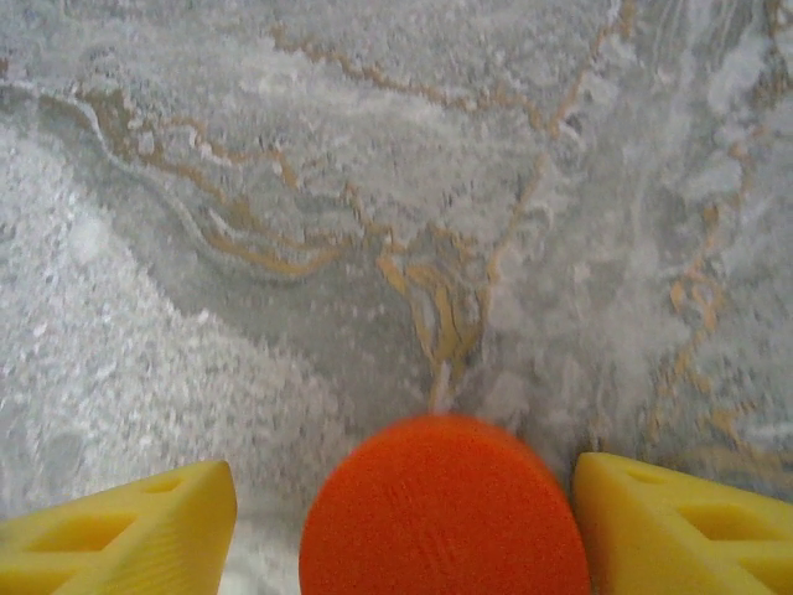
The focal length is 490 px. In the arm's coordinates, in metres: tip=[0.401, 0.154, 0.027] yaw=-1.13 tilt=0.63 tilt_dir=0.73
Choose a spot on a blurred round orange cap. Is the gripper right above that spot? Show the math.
Blurred round orange cap: at (444, 511)
Going straight down, the gripper lands at: (403, 481)
Error right in the picture ≈ 0.009 m
Error up in the picture ≈ -0.003 m
Picture right, in the arm's axes = (cos(yaw), sin(yaw)) = (cos(-1.13), sin(-1.13)) = (0.427, -0.904)
Picture up, in the arm's axes = (-sin(yaw), cos(yaw)) = (0.904, 0.427)
Move = error right * picture right + error up * picture up = 0.009 * (0.427, -0.904) + (-0.003) * (0.904, 0.427) = (0.001, -0.009) m
Target = tip + move = (0.401, 0.154) + (0.001, -0.009) = (0.402, 0.145) m
Distance to move = sqrt(0.001^2 + (-0.009)^2) = 0.009 m
Lined up (within 0.02 m)? 0.009 < 0.02, so yes
